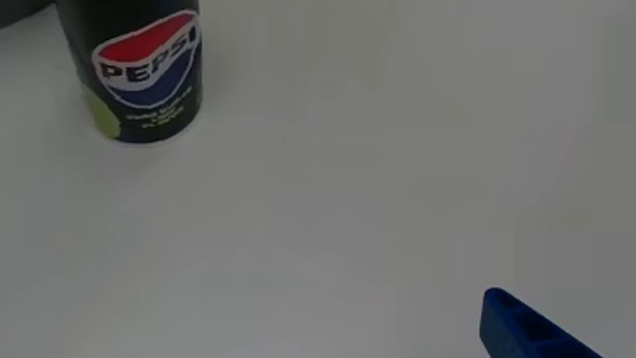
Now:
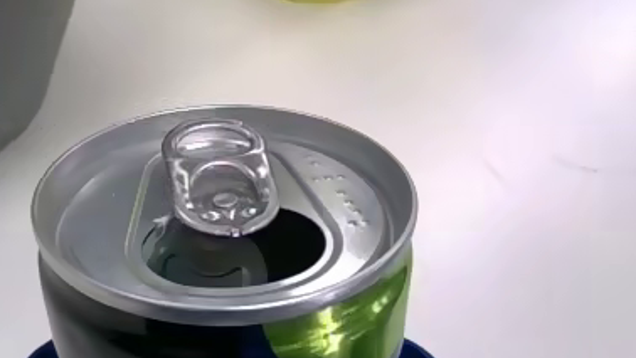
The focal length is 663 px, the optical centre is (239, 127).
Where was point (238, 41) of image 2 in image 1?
out of view
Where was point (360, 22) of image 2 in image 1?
out of view
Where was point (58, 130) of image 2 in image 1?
out of view
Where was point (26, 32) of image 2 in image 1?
out of view
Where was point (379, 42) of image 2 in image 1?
out of view
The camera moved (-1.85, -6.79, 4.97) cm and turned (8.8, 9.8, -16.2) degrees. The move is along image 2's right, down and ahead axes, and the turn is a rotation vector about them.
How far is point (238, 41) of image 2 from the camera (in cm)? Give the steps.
Same point in image 1: out of view, so can't triangulate
Estimated depth ≈ 39.2 cm
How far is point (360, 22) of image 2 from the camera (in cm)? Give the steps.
Same point in image 1: out of view, so can't triangulate
Estimated depth ≈ 44.1 cm
